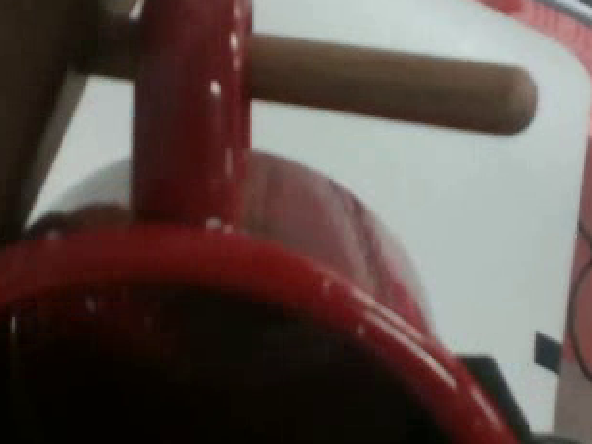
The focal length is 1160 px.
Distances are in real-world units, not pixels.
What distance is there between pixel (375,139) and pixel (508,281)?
0.092 m.
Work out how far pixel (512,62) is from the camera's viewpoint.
0.636 m.
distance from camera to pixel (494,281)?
0.545 m.
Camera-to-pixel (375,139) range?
0.564 m.
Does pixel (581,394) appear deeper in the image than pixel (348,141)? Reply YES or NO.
YES.
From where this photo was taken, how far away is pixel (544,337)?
0.538 m.
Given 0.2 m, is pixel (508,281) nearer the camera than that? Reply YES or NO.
NO.
